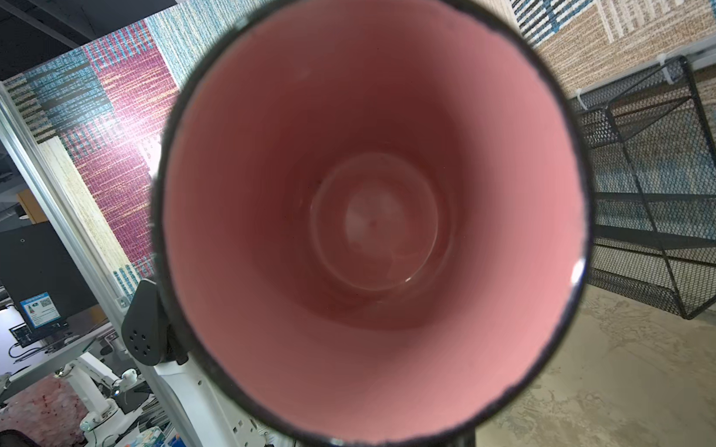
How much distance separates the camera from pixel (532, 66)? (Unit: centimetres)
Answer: Maybe 5.1 centimetres.
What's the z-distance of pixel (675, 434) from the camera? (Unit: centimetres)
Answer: Maybe 33.5 centimetres.
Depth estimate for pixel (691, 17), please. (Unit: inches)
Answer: Looks like 13.7 inches.
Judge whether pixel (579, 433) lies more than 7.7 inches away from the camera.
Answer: Yes.
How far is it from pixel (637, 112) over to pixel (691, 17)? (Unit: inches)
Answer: Roughly 4.3 inches.
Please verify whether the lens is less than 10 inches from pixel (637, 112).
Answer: No.
